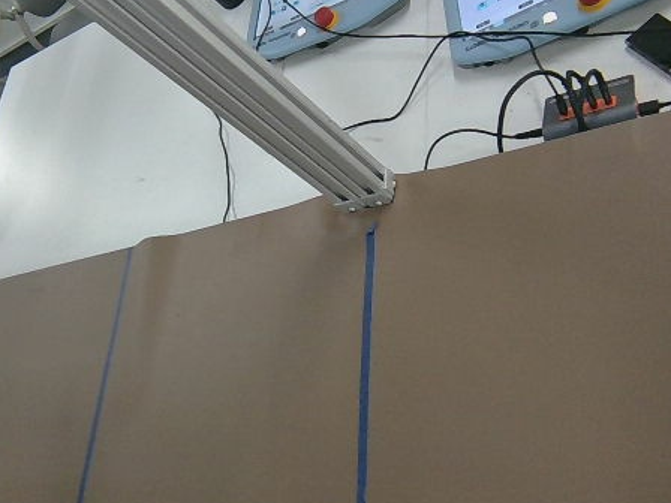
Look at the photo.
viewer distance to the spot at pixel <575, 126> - 71.1cm
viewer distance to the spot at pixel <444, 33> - 92.0cm
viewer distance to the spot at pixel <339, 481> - 64.5cm
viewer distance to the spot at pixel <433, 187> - 70.4cm
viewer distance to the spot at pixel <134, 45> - 51.8cm
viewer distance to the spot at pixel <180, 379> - 81.1cm
